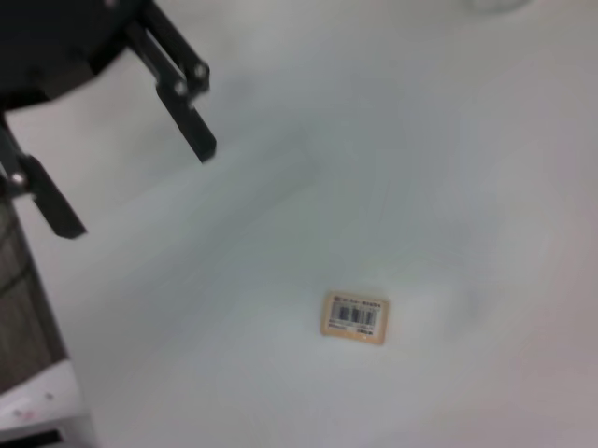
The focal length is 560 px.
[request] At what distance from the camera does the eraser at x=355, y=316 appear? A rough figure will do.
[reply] 29 centimetres or so.
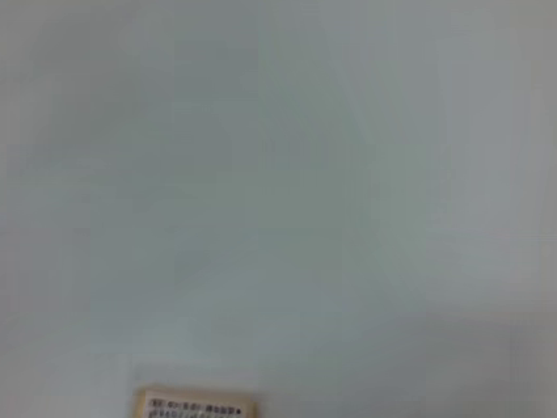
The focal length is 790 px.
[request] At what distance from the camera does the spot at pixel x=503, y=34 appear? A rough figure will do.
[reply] 23 centimetres or so.
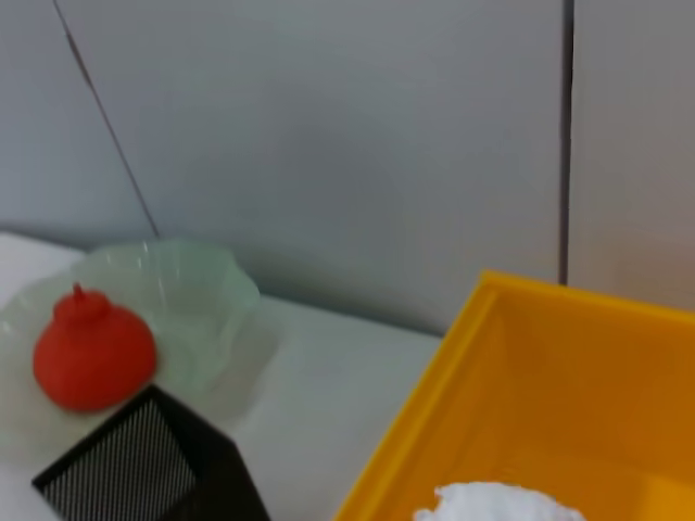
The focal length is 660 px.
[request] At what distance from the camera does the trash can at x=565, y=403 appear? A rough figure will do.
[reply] 39 centimetres or so.
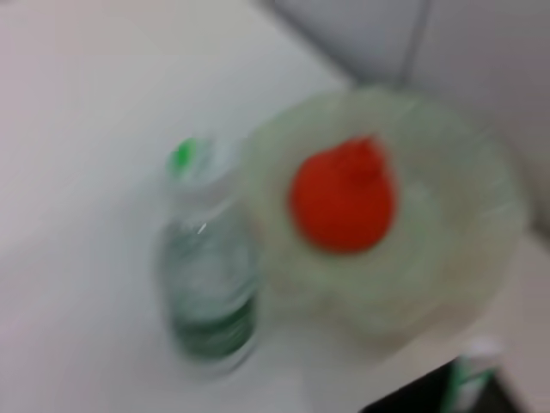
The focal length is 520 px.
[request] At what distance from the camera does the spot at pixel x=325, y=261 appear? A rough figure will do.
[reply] 40 centimetres or so.
